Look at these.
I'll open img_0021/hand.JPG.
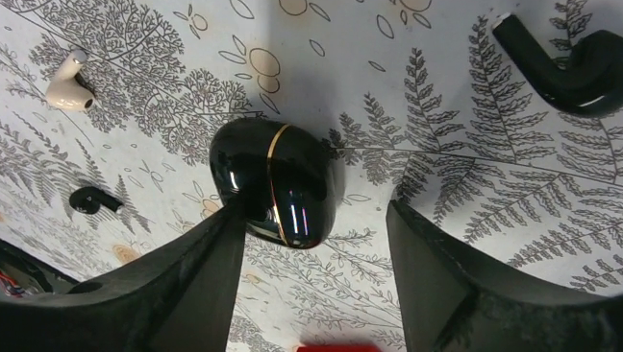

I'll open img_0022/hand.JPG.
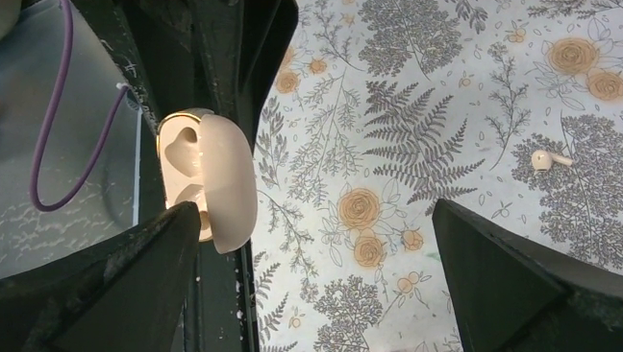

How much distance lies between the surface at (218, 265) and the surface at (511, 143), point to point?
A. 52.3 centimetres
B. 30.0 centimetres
B.

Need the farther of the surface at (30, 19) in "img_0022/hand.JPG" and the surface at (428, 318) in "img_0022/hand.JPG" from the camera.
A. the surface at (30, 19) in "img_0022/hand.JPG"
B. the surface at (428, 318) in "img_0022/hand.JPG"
A.

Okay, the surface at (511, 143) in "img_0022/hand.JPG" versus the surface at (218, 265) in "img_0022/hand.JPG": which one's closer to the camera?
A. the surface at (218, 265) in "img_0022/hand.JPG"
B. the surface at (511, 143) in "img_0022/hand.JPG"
B.

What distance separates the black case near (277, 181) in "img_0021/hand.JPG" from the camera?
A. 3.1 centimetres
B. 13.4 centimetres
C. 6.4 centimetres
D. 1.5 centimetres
B.

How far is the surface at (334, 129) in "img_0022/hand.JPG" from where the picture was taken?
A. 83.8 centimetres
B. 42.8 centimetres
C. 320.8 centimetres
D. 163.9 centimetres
B.

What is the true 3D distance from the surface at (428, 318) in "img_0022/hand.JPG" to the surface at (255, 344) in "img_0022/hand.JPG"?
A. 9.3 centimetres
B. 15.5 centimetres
B.

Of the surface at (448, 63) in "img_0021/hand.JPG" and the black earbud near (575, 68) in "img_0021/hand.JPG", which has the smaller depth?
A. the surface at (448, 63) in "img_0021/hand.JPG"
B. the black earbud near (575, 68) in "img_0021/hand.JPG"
B.

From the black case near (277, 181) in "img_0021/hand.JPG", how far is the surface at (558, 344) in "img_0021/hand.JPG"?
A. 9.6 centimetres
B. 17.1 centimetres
A.

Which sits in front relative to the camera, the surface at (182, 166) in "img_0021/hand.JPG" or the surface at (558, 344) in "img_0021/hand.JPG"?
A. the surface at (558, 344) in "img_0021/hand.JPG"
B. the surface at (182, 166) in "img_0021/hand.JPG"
A.

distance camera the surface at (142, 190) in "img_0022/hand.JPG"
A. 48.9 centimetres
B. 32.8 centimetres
A.

